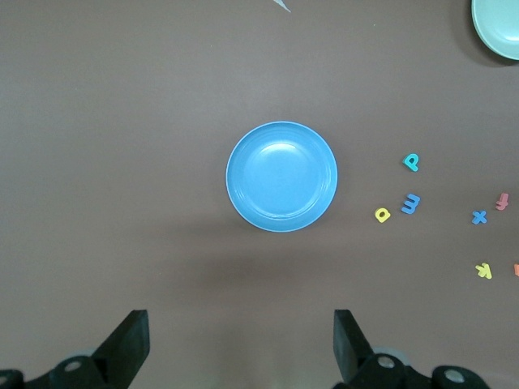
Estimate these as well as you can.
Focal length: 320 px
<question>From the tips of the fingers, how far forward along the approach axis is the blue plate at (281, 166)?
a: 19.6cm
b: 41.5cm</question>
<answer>b</answer>
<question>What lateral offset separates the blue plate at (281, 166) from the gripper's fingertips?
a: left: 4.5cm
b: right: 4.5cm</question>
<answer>b</answer>
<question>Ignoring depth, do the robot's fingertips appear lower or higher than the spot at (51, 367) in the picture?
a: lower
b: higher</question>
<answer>b</answer>
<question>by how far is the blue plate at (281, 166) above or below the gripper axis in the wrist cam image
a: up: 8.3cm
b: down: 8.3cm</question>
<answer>a</answer>
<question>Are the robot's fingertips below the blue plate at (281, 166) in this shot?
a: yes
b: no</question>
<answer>a</answer>
